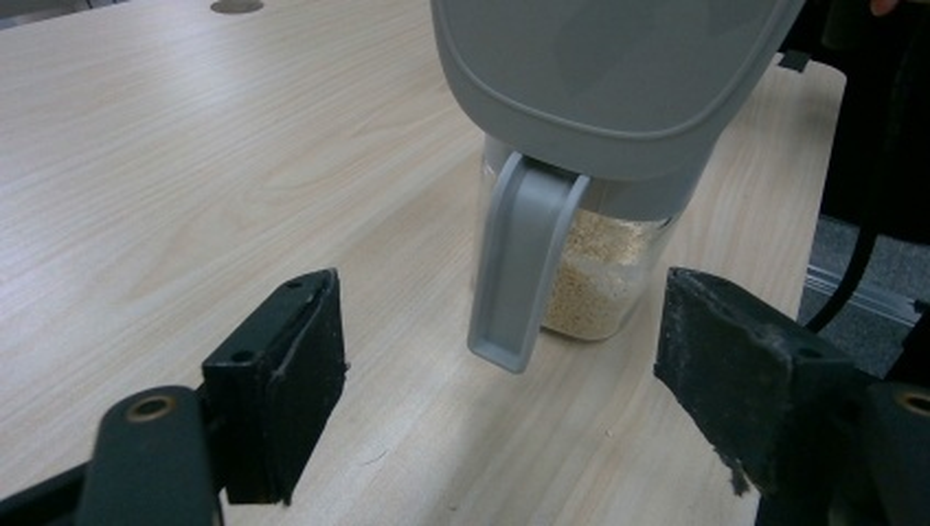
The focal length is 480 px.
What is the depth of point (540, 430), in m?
0.17
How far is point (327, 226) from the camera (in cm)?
24.0
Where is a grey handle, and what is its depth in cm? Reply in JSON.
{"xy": [538, 191], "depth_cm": 12.9}
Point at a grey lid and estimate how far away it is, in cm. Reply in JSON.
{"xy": [606, 82], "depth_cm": 10.7}
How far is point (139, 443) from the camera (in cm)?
5.8
